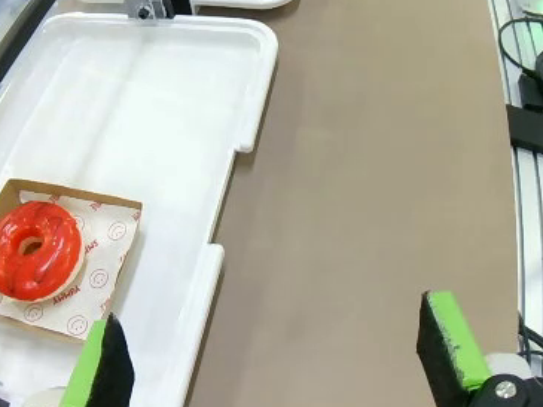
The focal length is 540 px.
(1) How far from the camera would you say the point at [211, 323] is?
(A) 42.5 cm
(B) 64.0 cm
(C) 28.2 cm
Solution: A
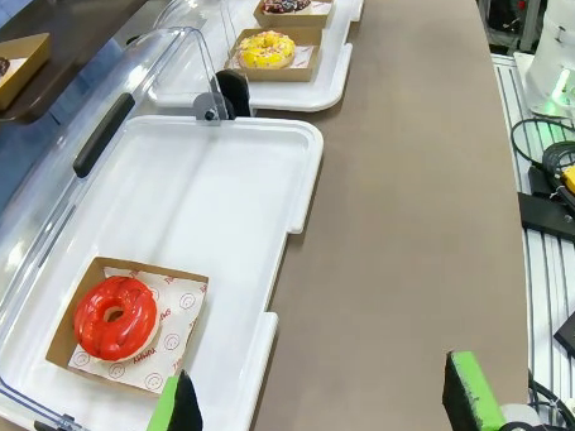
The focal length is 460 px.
(2) How far from the camera would you say the point at [168, 17] is?
(A) 220.4 cm
(B) 106.9 cm
(C) 51.9 cm
Solution: C
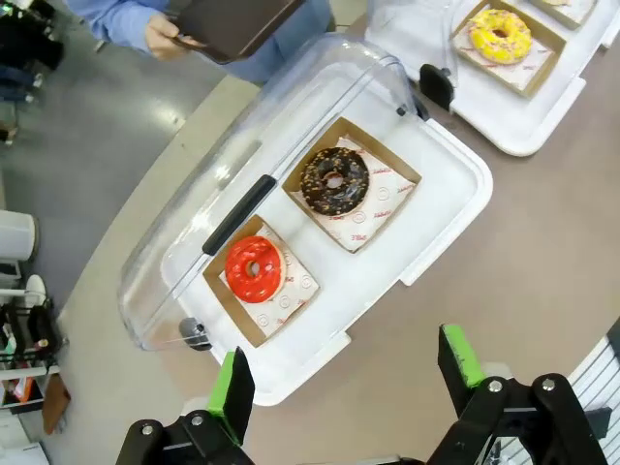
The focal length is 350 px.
(3) How far from the camera would you say the point at [160, 202] is?
(A) 170.3 cm
(B) 35.8 cm
(C) 78.1 cm
Solution: A
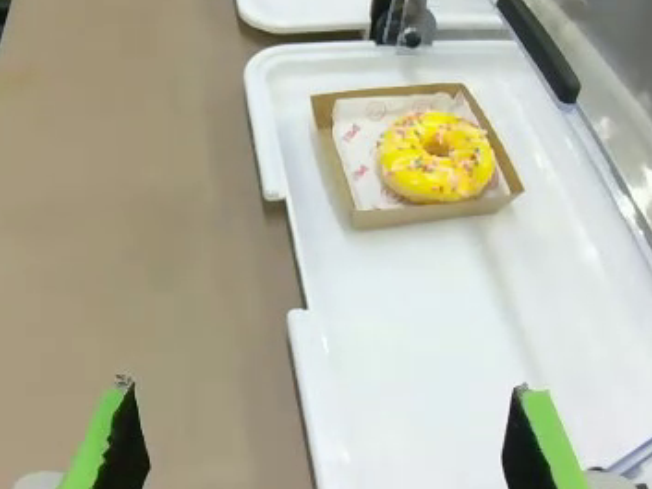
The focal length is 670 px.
(4) How far from the camera would you say the point at [414, 161] is?
(A) 50.8 cm
(B) 11.8 cm
(C) 105.3 cm
(D) 24.5 cm
Solution: A
